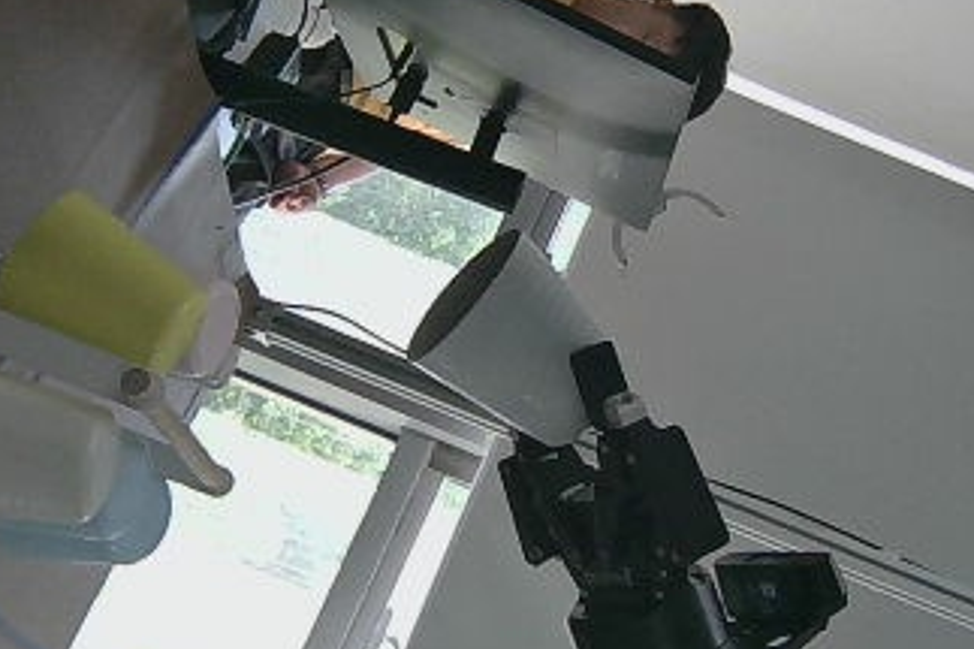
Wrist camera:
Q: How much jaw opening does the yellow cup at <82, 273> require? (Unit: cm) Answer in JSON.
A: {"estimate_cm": 6.2}
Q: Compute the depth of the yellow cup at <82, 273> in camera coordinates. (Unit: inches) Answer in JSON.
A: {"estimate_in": 26.8}
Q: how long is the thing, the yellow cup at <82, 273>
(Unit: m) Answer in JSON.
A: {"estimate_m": 0.091}
